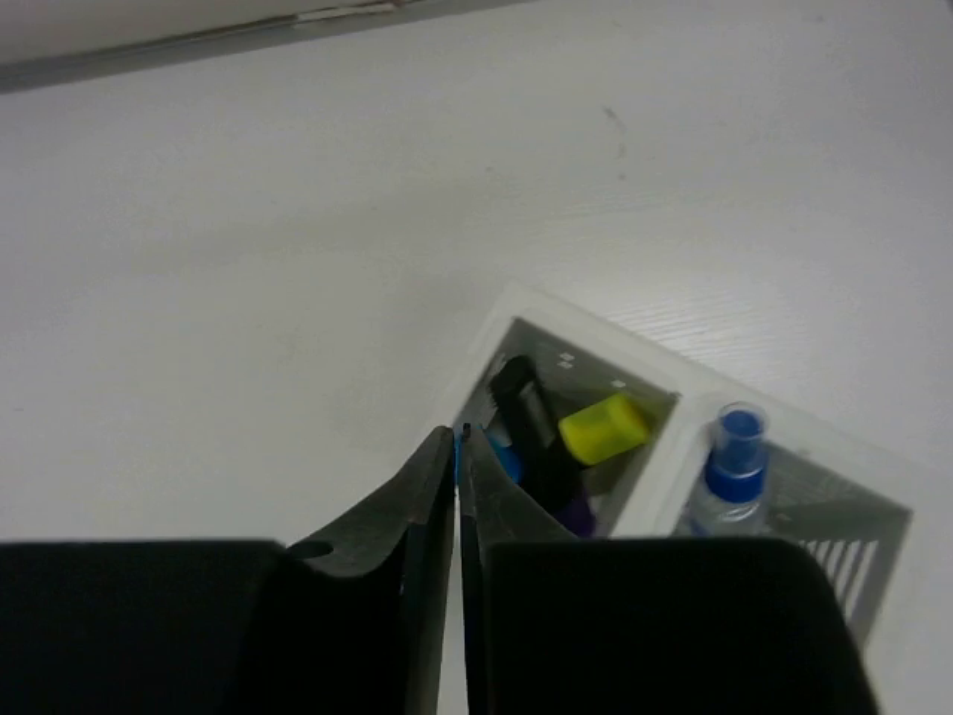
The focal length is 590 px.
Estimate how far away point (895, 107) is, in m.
0.405
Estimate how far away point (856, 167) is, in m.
0.394
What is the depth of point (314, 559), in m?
0.069
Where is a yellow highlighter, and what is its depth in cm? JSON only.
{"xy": [606, 426], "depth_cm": 26.1}
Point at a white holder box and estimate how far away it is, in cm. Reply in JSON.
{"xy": [492, 335], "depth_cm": 24.5}
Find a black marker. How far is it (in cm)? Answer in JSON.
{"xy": [520, 402], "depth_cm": 23.5}
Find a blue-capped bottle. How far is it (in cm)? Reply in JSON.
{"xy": [731, 462], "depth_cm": 21.8}
